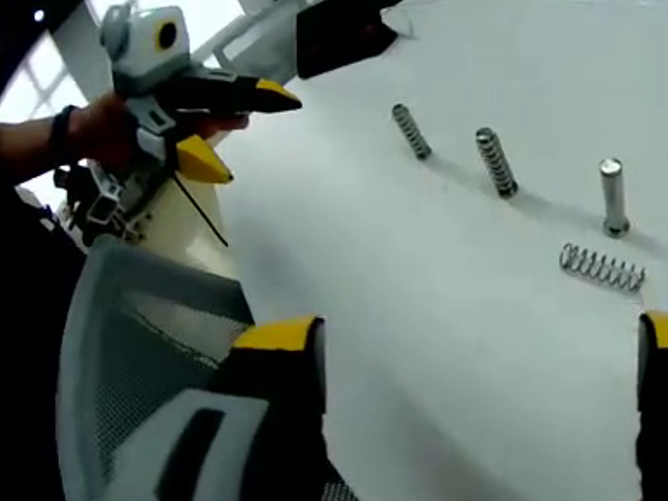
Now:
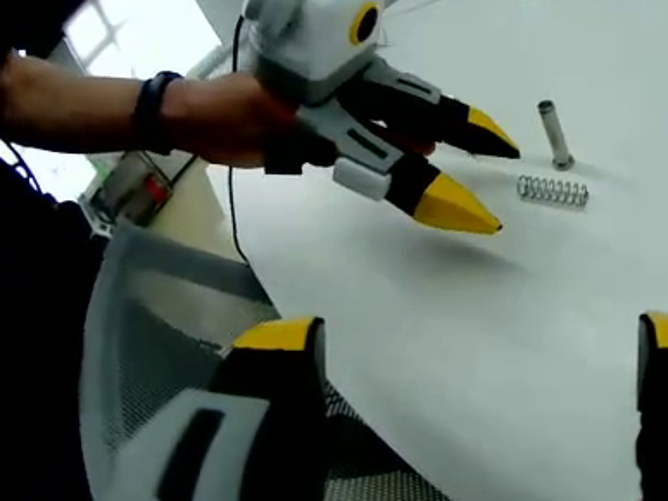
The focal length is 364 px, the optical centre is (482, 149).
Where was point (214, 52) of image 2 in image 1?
[237, 21]
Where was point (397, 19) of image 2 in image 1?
[423, 10]
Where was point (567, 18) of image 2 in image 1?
[618, 30]
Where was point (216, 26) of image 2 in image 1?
out of view
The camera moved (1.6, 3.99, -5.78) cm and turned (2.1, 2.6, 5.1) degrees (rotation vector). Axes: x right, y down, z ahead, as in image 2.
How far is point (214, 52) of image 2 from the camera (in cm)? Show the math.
In image 1: (237, 21)
Lens distortion: too large to triangulate
Estimated depth ≈ 336.3 cm
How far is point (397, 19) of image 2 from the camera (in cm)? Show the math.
In image 1: (423, 10)
Lens distortion: too large to triangulate
Estimated depth ≈ 79.3 cm
